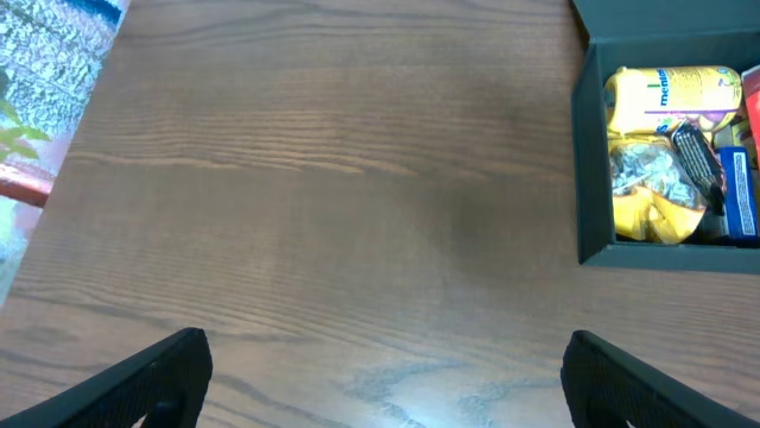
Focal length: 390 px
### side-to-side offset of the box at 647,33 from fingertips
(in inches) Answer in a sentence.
The left/right gap between the gripper fingers and the box at 647,33 measures 8.8 in to the right.

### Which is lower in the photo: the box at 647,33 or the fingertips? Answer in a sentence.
In the photo, the fingertips appear lower than the box at 647,33.

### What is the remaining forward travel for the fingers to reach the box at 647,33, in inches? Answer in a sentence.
Looking down the gripper's axis, the fingertips are behind the box at 647,33 by 11.3 in.

